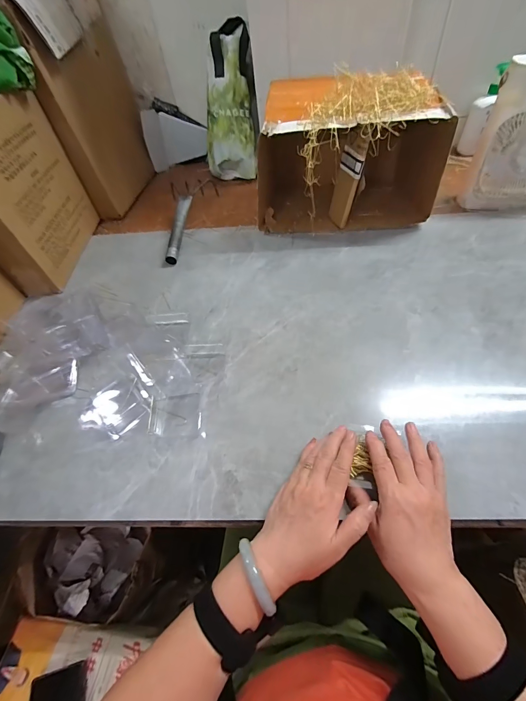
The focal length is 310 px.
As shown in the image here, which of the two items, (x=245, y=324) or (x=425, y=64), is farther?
(x=425, y=64)

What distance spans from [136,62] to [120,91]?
0.406ft

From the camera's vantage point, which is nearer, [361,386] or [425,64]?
[361,386]

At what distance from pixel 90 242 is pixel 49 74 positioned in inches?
11.84

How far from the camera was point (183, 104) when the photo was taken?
91.0 cm

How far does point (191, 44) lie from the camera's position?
822 millimetres

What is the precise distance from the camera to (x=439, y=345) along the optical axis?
18.28 inches

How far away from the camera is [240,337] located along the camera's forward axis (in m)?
0.517

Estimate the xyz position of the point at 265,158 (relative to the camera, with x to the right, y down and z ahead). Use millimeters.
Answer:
(7, -357, 582)

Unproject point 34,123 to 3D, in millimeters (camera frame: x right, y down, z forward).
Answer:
(-428, -427, 611)

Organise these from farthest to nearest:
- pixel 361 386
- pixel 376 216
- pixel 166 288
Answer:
pixel 376 216 → pixel 166 288 → pixel 361 386

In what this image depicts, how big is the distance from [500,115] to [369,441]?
696 mm

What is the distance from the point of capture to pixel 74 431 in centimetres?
44.6

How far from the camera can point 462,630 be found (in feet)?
0.826

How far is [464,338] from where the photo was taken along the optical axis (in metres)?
0.469

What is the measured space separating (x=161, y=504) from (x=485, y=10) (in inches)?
49.88

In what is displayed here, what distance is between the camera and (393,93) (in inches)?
20.25

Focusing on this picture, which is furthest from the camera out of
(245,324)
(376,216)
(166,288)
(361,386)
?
(376,216)

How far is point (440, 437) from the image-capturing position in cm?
38.3

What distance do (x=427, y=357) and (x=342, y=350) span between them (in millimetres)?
124

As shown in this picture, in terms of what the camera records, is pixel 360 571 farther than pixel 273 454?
Yes

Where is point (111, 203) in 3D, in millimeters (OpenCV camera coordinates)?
(-363, -354, 771)

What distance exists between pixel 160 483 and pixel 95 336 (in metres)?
0.266
